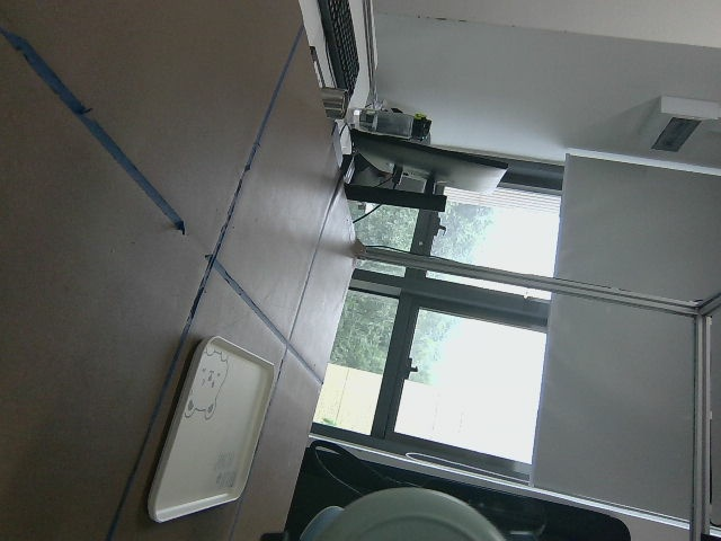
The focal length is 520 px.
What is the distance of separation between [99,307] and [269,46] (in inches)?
16.47

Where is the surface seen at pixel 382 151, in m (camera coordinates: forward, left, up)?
(1.113, -0.045, 0.259)

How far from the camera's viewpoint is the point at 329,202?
1.11 m

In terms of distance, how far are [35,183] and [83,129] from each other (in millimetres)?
60

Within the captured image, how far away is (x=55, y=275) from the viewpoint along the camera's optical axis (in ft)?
1.28

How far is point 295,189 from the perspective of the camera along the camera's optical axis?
89.0 centimetres

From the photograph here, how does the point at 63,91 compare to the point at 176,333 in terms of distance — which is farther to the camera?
the point at 176,333

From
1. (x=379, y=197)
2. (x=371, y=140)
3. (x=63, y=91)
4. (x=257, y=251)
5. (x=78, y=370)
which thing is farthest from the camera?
(x=379, y=197)

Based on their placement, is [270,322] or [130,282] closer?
[130,282]

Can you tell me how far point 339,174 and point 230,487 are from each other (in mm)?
669

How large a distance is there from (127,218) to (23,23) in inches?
6.87

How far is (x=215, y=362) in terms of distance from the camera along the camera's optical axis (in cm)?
69.2

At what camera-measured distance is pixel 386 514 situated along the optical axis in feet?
0.71

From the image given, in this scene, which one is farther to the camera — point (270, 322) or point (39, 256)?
point (270, 322)

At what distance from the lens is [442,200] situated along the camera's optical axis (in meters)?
1.28

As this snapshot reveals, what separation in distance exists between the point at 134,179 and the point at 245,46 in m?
0.25

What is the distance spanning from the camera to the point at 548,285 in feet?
4.60

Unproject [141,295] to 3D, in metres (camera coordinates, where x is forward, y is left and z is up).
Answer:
(0.505, 0.211, -0.021)

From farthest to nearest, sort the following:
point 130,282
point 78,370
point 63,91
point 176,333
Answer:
point 176,333 > point 130,282 > point 78,370 > point 63,91

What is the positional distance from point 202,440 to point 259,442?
26.1cm

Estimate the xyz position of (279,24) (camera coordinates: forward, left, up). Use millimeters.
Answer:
(706, 109, 336)

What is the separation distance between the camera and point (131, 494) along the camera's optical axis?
54.7 cm

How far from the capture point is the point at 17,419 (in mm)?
378
